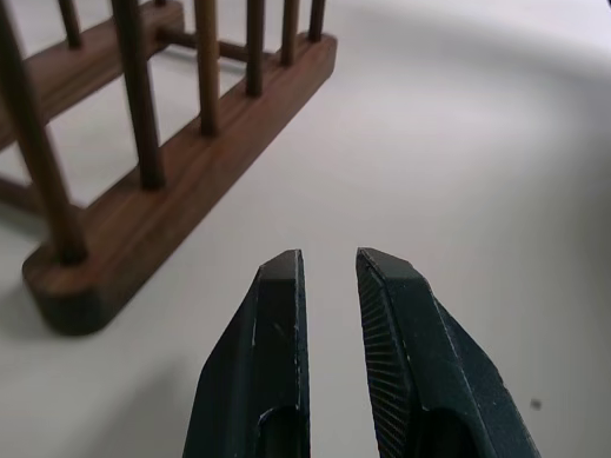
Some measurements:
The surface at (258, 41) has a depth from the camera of 190mm.
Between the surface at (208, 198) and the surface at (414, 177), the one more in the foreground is the surface at (208, 198).
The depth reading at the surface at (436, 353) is 66mm.
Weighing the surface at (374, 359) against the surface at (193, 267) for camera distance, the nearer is the surface at (374, 359).
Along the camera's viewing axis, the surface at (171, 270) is 148mm out.
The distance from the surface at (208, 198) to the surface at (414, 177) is 86mm.
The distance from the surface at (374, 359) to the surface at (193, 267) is 86mm.
